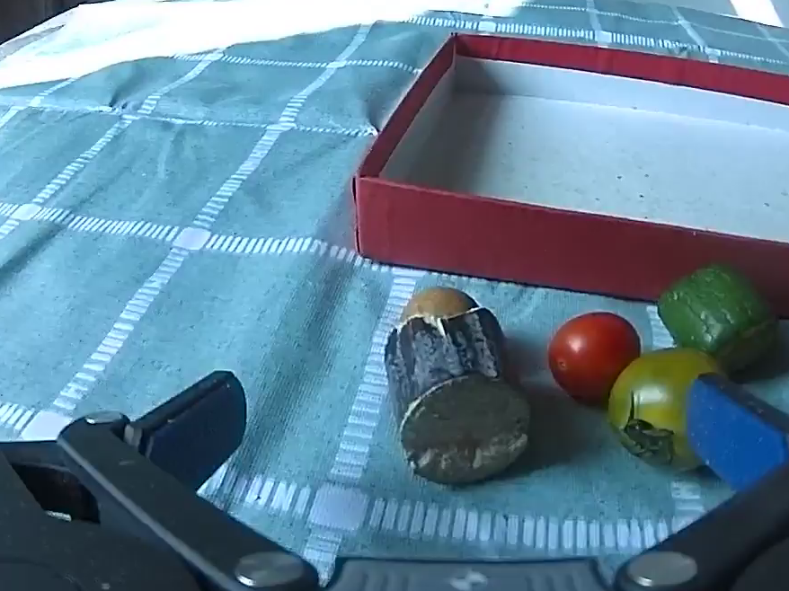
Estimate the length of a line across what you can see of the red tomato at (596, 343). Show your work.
Real size ≈ 2.6 cm
Endpoints: (563, 390), (617, 315)
Size in pixels = √((617 − 563)² + (390 − 315)²) = 92 px
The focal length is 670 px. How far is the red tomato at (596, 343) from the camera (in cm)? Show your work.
Depth = focal length × real size / size in pixels = 670 × 2.6 / 92 = 18.9 cm
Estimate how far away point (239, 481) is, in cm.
15.5
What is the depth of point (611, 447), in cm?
17.4
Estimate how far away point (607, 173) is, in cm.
30.6
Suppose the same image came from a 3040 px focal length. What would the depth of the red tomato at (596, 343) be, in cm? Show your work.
Depth = focal length × real size / size in pixels = 3040 × 2.6 / 92 = 85.9 cm
